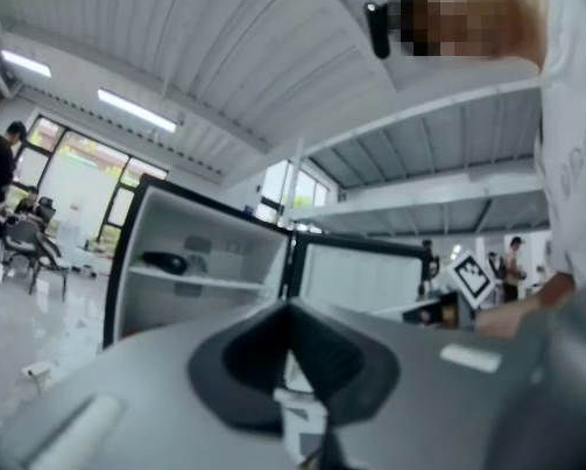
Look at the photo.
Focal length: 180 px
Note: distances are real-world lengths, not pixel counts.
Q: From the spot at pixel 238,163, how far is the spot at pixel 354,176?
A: 2.78 metres
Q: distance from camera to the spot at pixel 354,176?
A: 1.24 metres
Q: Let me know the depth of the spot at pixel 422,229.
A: 0.91 metres
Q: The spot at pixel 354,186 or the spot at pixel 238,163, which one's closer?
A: the spot at pixel 354,186
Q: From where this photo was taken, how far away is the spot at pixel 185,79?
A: 1.38 metres
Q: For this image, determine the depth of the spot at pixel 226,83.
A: 1.47 metres
